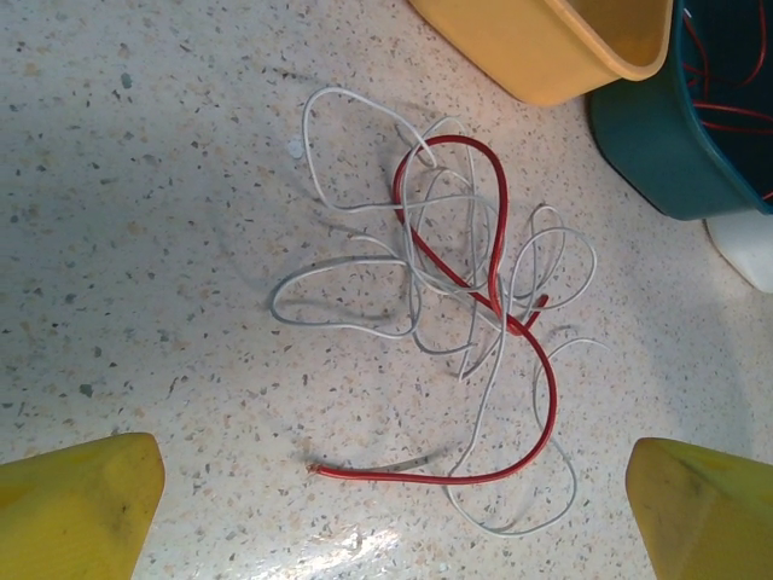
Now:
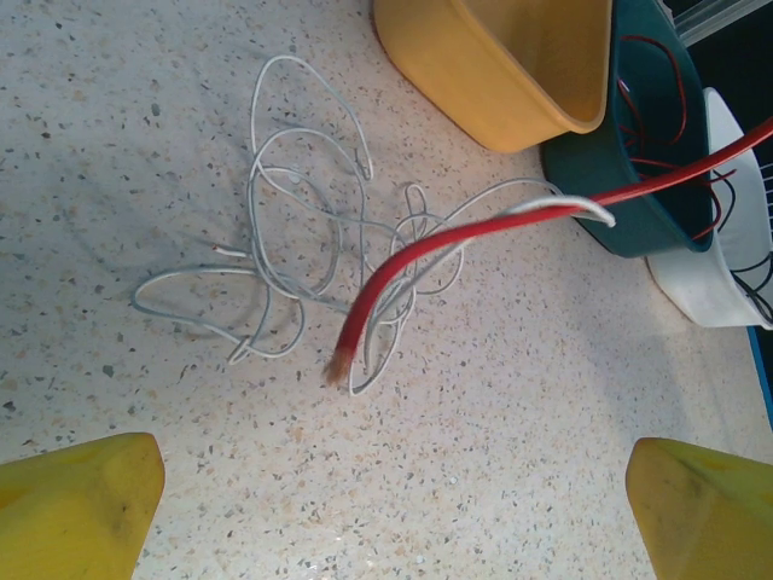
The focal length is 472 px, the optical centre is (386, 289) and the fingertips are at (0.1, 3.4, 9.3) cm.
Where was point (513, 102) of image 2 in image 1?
[557, 48]
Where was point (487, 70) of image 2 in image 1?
[524, 9]
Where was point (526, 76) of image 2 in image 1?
[575, 18]
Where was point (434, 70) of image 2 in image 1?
[461, 12]
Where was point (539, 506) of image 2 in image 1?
[575, 501]
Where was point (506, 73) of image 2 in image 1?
[550, 15]
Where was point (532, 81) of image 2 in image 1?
[582, 23]
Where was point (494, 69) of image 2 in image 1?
[532, 7]
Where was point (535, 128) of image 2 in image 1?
[582, 77]
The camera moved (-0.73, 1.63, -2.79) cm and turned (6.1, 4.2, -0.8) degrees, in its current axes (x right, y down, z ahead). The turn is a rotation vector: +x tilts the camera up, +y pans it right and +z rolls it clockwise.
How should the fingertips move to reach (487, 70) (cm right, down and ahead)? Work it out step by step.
Match in image 1: (524, 9)
Lens distortion: small
With the camera's turn undone = (524, 9) rotated by (-6.1, -4.2, 0.8) degrees = (484, 79)
Disparity in y = 79 - 70 = 9 px, too small to triangulate
Depth by eye: about 25.4 cm
Right of the camera = (x - centre x) * depth / focal length = (487 - 386) * 25.4 / 472 = 5.4 cm
Down from the camera = (y - centre y) * depth / focal length = (70 - 289) * 25.4 / 472 = -11.8 cm
Offset = (right, down, depth) - fingertips = (5.4, -11.8, 25.4) - (0.1, 3.4, 9.3) = (5.3, -15.2, 16.1) cm
Would closing now pinch that exact spot? no
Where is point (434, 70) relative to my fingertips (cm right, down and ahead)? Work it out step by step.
Match in image 1: (461, 12)
Lens distortion: small, but there's too little parallax to triangulate reliably
Depth by eye: about 26.8 cm
Right of the camera = (x - centre x) * depth / focal length = (434 - 386) * 26.8 / 472 = 2.7 cm
Down from the camera = (y - centre y) * depth / focal length = (70 - 289) * 26.8 / 472 = -12.4 cm
Offset = (right, down, depth) - fingertips = (2.7, -12.4, 26.8) - (0.1, 3.4, 9.3) = (2.6, -15.8, 17.5) cm
Would closing now pinch that exact spot? no
